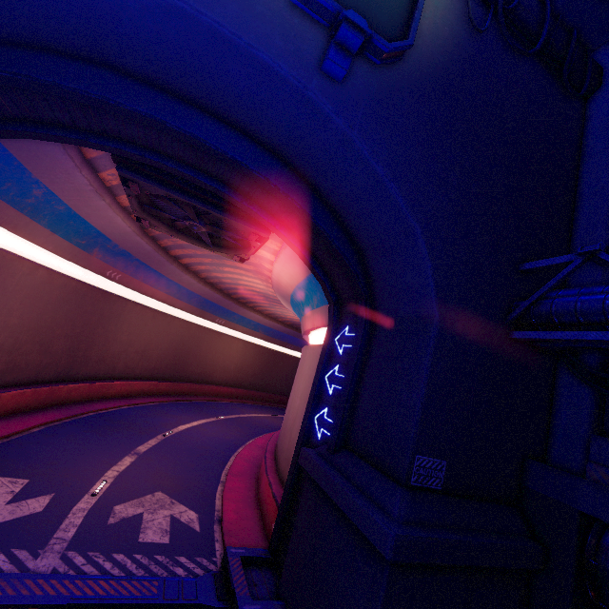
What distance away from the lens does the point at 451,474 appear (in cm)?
695

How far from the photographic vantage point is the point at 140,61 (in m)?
6.94

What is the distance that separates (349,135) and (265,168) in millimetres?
2746

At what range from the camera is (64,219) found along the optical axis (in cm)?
1438

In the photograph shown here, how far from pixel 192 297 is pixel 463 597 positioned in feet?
94.2

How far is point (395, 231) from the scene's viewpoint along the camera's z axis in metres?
7.81

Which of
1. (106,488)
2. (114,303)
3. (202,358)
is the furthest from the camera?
(202,358)

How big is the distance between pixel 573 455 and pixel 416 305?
5499 mm

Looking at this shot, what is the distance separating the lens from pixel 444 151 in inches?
303

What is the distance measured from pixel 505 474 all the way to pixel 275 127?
1044cm

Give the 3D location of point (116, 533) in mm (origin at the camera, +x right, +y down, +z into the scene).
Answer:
(-5897, 7181, 9555)

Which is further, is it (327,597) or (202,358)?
(202,358)

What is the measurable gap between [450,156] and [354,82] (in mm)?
3025

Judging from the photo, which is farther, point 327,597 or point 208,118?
point 208,118

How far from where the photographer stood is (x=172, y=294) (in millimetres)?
27859

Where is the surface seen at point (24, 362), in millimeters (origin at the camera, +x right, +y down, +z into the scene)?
(-14926, 3066, 16219)

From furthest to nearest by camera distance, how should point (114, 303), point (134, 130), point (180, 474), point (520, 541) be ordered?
1. point (114, 303)
2. point (180, 474)
3. point (134, 130)
4. point (520, 541)

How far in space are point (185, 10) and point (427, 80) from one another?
5.69m

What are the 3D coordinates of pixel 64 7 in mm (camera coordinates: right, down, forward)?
(-4657, -5764, 5902)

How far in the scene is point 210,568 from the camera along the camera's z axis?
9211 millimetres

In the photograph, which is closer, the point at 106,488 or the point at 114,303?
the point at 106,488

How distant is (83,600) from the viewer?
6.99 metres

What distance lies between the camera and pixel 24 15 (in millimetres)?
6043
